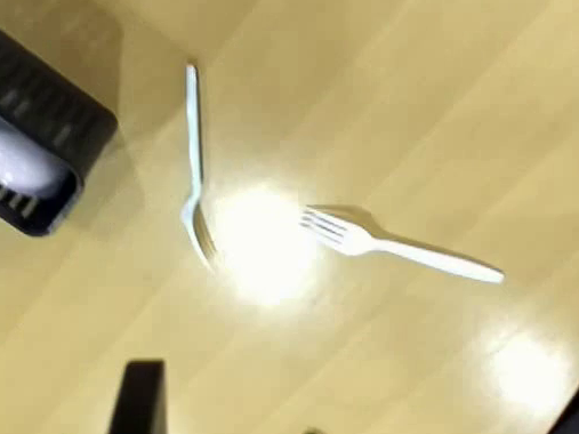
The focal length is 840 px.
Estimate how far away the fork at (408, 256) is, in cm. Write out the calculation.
Physical size ~ 15.2 cm
Endpoints: (299, 221), (485, 281)
Apparent size = sqrt((485 - 299)**2 + (281 - 221)**2) = 195 px
Depth = focal length * physical size / apparent size = 840 * 15.2 / 195 = 65.5 cm
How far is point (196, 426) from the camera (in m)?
0.757
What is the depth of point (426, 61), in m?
0.566
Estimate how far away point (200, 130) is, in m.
0.612
